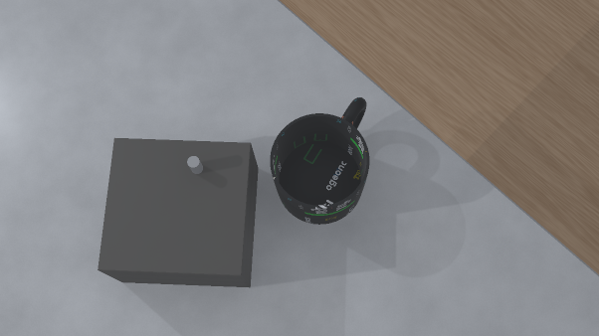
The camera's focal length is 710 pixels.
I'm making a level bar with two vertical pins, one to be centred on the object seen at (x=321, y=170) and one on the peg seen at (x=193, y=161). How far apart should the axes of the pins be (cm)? roughly 9 cm
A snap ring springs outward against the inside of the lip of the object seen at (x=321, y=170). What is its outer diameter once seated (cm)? roughly 7 cm
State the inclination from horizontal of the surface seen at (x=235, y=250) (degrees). roughly 0 deg
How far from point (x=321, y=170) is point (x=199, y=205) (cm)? roughly 11 cm
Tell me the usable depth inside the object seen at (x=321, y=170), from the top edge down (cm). roughly 5 cm
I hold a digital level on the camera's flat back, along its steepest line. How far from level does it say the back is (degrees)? roughly 17 deg
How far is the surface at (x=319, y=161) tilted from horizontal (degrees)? roughly 0 deg
